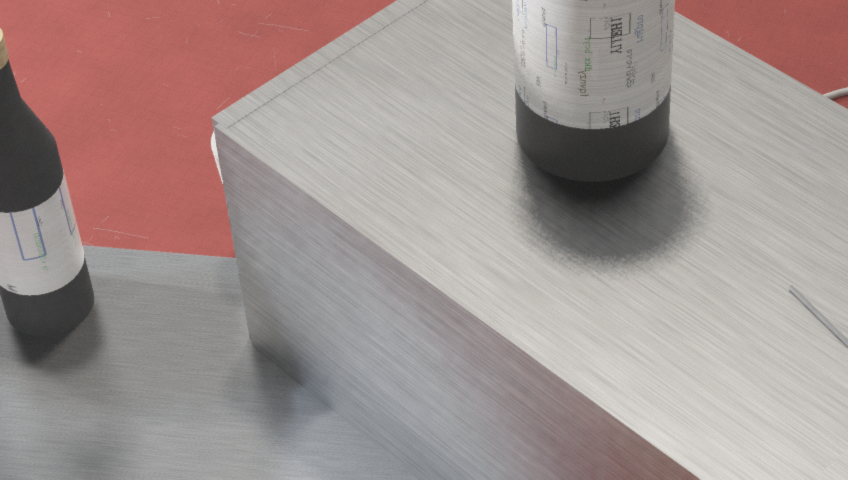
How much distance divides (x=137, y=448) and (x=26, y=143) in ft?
0.665

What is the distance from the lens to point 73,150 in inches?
57.58

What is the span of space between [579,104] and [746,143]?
0.115 meters

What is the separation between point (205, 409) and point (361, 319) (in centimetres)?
16.4

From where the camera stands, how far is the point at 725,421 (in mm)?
1001

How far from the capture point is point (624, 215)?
1108mm

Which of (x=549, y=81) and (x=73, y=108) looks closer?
(x=549, y=81)

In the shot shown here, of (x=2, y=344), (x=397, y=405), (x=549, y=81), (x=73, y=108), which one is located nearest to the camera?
(x=549, y=81)

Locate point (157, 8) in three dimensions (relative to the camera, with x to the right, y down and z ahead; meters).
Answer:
(-0.209, -0.182, 1.575)

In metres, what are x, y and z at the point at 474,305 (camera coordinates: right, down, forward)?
(0.027, 0.035, 1.066)

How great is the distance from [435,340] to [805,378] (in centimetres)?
21.0

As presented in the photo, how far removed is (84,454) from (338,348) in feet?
0.593

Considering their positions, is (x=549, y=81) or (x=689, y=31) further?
(x=689, y=31)

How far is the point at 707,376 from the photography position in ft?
3.354

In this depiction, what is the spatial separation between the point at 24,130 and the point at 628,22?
15.60 inches

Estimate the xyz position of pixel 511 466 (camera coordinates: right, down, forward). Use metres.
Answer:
(0.049, 0.127, 1.124)

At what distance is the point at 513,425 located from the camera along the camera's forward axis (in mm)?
1095

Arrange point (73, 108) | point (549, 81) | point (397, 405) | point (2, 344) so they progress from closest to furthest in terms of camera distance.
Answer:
point (549, 81) → point (397, 405) → point (2, 344) → point (73, 108)

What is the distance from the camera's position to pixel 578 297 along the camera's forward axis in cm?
106.6

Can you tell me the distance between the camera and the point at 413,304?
3.635 feet

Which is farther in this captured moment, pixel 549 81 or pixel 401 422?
pixel 401 422

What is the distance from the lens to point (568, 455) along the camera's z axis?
106.6 cm

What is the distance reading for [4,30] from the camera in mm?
1566
